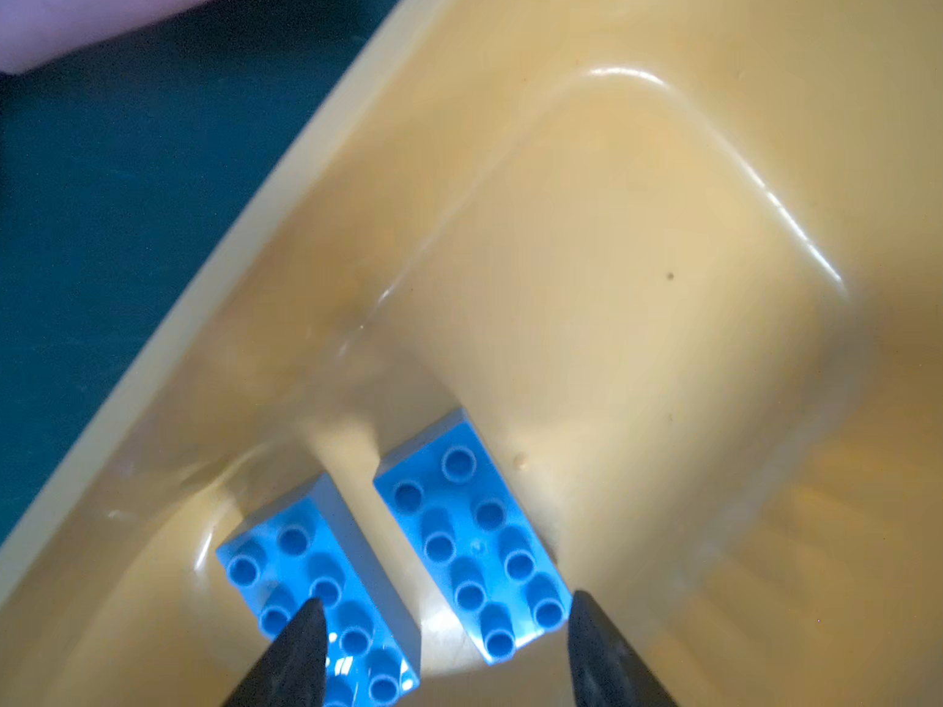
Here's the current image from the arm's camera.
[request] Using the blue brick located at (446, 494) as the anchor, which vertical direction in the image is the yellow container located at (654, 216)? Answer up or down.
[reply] up
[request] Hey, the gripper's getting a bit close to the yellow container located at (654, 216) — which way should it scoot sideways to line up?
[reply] right
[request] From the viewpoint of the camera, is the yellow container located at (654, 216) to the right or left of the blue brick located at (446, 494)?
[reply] right
